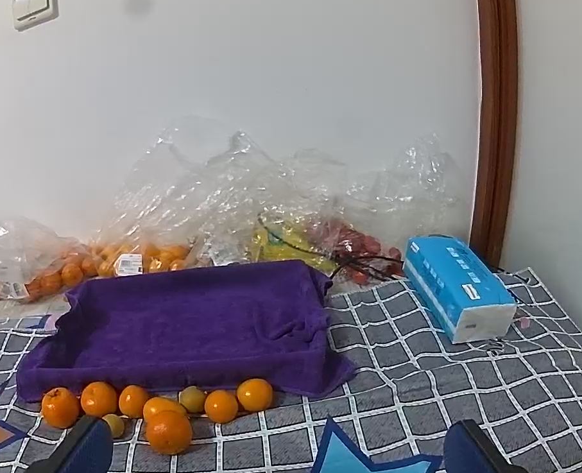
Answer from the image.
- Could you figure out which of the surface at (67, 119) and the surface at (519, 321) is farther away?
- the surface at (67, 119)
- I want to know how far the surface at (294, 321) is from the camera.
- 46.6 cm
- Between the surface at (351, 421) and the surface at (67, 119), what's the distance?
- 64.2 cm
